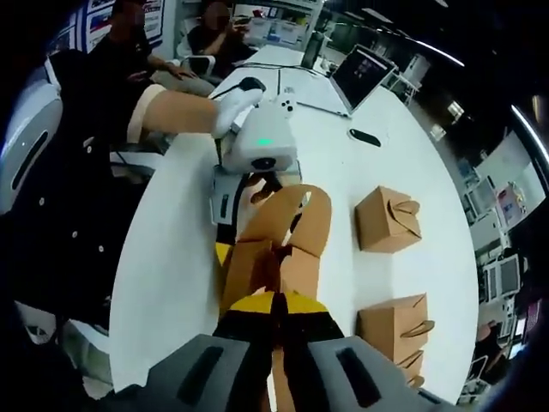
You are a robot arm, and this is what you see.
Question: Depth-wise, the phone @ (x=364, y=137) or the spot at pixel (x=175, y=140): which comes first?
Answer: spot at pixel (x=175, y=140)

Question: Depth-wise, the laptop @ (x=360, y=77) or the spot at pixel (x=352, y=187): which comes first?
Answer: spot at pixel (x=352, y=187)

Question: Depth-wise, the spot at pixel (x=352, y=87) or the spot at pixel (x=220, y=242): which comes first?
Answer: spot at pixel (x=220, y=242)

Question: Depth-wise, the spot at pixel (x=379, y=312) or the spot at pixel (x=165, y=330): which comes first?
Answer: spot at pixel (x=165, y=330)

